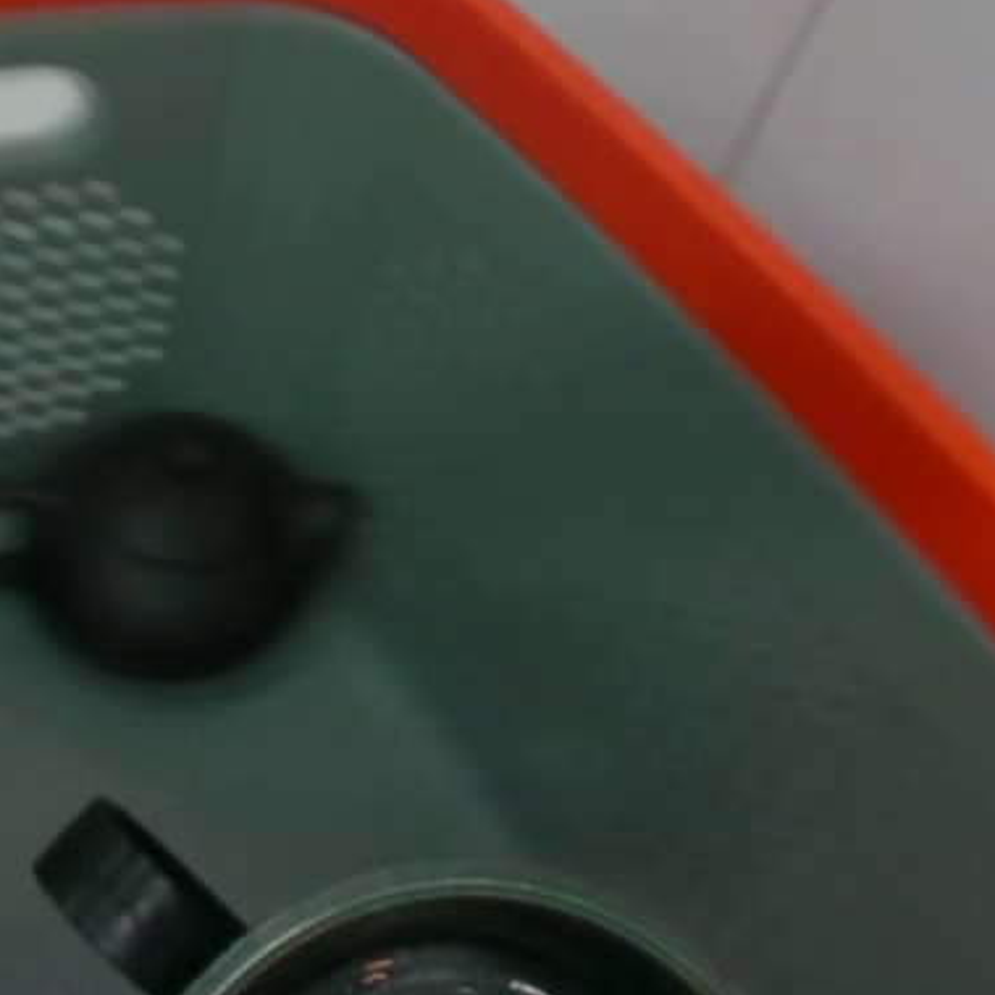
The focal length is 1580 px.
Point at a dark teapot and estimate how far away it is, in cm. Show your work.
Pixel: (177, 542)
Edges: (71, 642), (204, 415)
Size in pixels = √((204 - 71)² + (642 - 415)²) = 263 px
Actual size ≈ 6.9 cm
Depth = focal length × actual size / size in pixels = 1580 × 6.9 / 263 = 41.5 cm
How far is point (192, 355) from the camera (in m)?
0.45
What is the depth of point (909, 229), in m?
0.35
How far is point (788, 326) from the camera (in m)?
0.31
